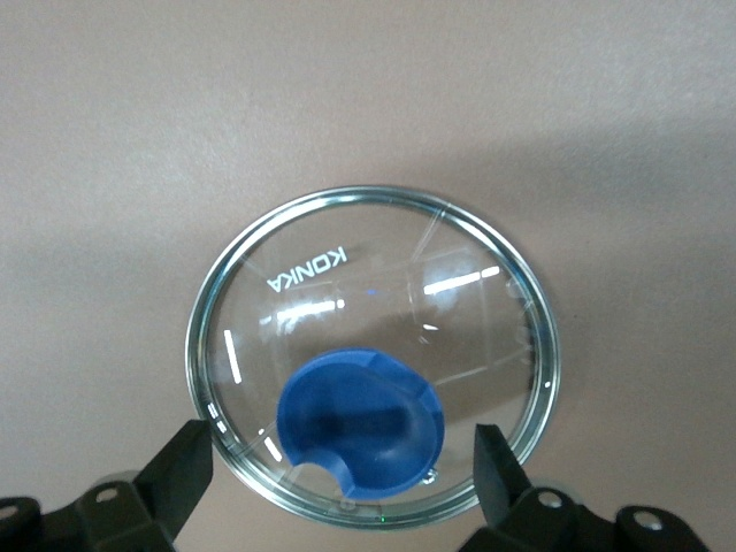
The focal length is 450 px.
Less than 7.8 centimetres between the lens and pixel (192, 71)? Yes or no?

no

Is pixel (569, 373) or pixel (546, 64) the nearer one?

Pixel (546, 64), it seems.

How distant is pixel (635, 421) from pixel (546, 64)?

It's about 17.1 centimetres.

